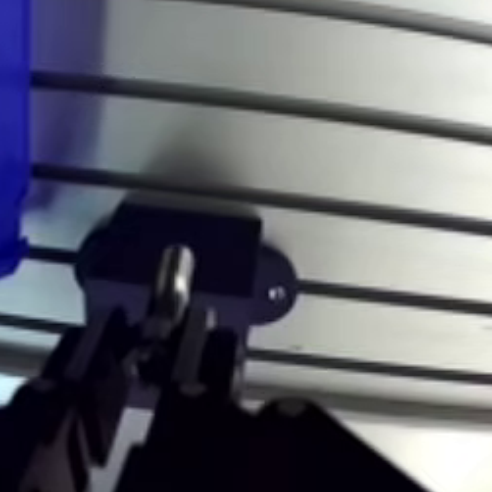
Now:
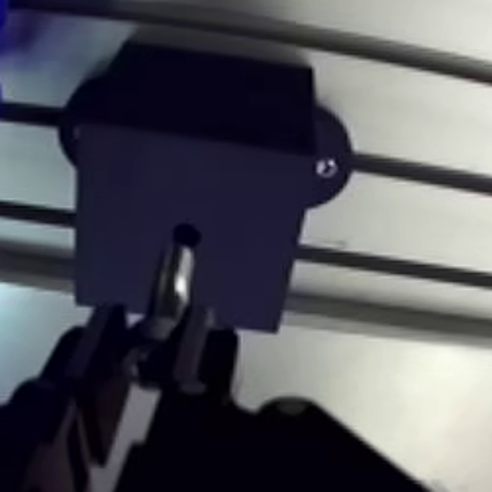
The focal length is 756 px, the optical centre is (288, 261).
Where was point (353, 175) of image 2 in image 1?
[300, 297]
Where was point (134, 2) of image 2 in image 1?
[125, 174]
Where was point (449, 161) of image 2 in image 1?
[377, 283]
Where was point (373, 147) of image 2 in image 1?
[313, 275]
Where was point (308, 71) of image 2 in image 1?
[258, 222]
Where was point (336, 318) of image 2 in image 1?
hidden
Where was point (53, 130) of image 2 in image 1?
[70, 267]
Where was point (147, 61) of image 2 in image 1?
[136, 221]
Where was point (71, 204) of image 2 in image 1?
[86, 321]
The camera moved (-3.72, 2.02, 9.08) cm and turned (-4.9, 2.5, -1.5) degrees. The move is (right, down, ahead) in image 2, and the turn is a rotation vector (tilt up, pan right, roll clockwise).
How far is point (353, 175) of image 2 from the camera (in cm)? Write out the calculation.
Same point in image 1: (300, 297)
Lens distortion: small
With the camera's turn undone = (300, 297) rotated by (4.9, -2.5, 1.5) degrees = (267, 232)
Parallax in x = 267 - 353 = -86 px
Pixels from centre = 267 - 288 = -21 px
Depth = (focal length * move right - pixels from centre * move ahead) / parallax = (756 * (-3.72) - (-21) * 9.08) / (-86) = (-2812.32 - (-190.68)) / (-86) = -2621.64 / (-86) = 30.5 cm
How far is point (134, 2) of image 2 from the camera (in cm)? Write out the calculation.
Same point in image 1: (125, 174)
Lens distortion: too large to triangulate
Depth by eye ≈ 27.4 cm
